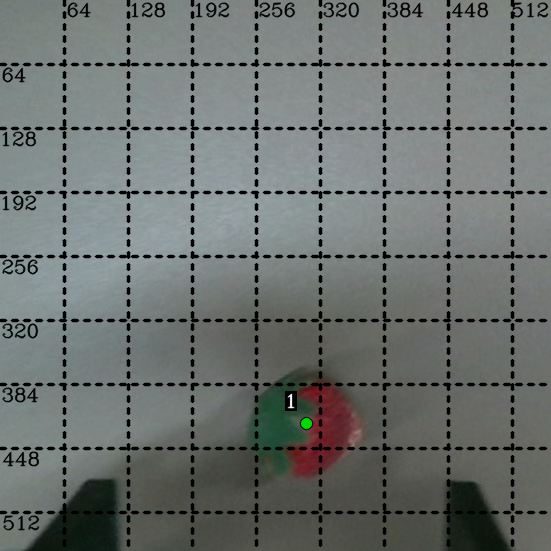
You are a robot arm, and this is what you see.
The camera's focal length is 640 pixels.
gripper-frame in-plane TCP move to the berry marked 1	0.6 cm right; 1.2 cm up.
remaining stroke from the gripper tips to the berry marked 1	2.6 cm.
